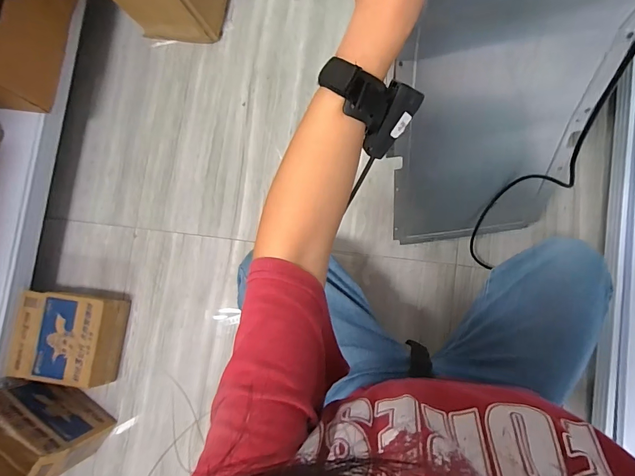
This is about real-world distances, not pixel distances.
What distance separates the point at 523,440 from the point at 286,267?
0.20 m

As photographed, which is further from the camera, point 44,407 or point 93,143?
point 93,143

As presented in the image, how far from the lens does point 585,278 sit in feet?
1.95

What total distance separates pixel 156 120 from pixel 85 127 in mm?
185

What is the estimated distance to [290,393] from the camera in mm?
258

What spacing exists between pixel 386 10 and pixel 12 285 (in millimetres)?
1001

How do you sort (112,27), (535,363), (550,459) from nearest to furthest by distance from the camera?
(550,459) → (535,363) → (112,27)

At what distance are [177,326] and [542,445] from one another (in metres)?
0.90

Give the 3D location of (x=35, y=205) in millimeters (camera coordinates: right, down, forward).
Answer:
(-652, -76, 926)

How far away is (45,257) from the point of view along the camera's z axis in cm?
97.9

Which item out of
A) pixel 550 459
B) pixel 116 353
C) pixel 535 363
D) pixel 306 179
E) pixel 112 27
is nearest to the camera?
pixel 550 459

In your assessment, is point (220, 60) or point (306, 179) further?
point (220, 60)

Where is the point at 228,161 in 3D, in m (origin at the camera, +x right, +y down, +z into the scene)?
(-0.227, -0.198, 0.986)

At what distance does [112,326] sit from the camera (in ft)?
3.08

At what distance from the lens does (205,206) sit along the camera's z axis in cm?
97.4

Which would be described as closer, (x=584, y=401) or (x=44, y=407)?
(x=584, y=401)

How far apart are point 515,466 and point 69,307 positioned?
97.8 centimetres

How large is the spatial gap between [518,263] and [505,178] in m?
0.17

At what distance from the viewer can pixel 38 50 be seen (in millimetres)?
876

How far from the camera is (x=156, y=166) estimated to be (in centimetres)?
100.7

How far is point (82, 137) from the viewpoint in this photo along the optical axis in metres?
1.04

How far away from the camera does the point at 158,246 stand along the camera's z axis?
0.98 meters

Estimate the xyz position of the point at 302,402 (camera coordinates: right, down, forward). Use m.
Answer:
(-0.010, 0.115, 0.264)
